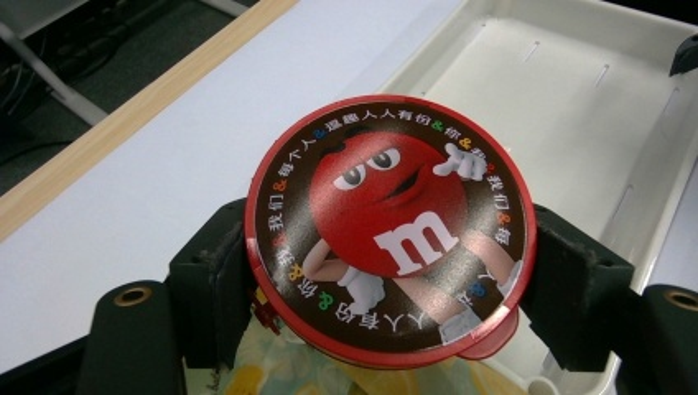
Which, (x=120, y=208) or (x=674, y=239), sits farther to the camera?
(x=120, y=208)

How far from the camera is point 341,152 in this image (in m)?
0.07

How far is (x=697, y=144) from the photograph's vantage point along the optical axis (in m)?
0.23

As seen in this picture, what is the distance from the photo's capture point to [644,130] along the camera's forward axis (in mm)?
285

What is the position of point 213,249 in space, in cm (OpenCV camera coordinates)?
(-2.6, 1.0, 6.7)

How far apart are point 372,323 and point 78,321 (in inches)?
11.12

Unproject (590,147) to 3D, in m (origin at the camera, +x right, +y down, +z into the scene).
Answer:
(0.192, -0.040, 0.282)

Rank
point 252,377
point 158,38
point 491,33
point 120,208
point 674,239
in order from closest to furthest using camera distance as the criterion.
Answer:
1. point 252,377
2. point 674,239
3. point 120,208
4. point 491,33
5. point 158,38

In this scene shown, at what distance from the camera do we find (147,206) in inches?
11.69

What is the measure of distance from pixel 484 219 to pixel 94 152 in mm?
396

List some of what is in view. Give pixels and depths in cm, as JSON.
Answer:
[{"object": "round red candy tub", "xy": [387, 226], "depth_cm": 6.8}, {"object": "tray", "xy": [577, 91], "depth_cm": 31.1}]

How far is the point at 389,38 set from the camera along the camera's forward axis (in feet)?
1.23

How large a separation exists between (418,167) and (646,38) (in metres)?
0.36

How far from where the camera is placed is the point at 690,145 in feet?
0.76

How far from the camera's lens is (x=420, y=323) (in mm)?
61

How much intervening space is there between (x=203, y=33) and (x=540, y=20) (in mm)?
1601

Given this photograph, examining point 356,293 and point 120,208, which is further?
point 120,208

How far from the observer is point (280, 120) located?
0.33 metres
